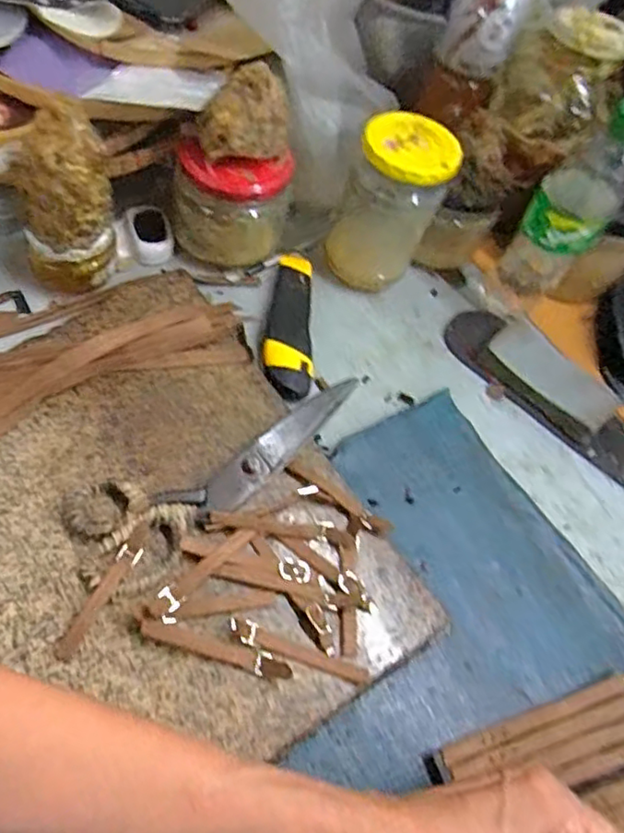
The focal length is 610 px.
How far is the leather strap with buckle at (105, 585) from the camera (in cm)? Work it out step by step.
Opposite edges: (148, 525), (59, 659)
Actual size across the line of sight ≈ 9.3 cm
Apparent size = √((148 − 59)² + (659 − 525)²) = 161 px
Depth = focal length × actual size ÷ apparent size = 610 × 9.3 ÷ 161 = 35.2 cm
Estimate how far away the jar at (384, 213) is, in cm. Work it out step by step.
Opposite edges: (427, 117), (344, 285)
Actual size across the line of sight ≈ 15.7 cm
Apparent size = √((427 − 344)² + (285 − 117)²) = 187 px
Depth = focal length × actual size ÷ apparent size = 610 × 15.7 ÷ 187 = 51.2 cm
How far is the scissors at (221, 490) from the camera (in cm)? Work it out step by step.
Opposite edges: (60, 513), (354, 391)
Actual size across the line of sight ≈ 20.8 cm
Apparent size = √((354 − 60)² + (513 − 391)²) = 318 px
Depth = focal length × actual size ÷ apparent size = 610 × 20.8 ÷ 318 = 39.9 cm
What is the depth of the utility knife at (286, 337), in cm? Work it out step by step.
Opposite edges: (285, 254), (288, 401)
Actual size across the line of sight ≈ 12.3 cm
Apparent size = √((288 − 285)² + (401 − 254)²) = 147 px
Depth = focal length × actual size ÷ apparent size = 610 × 12.3 ÷ 147 = 51.0 cm
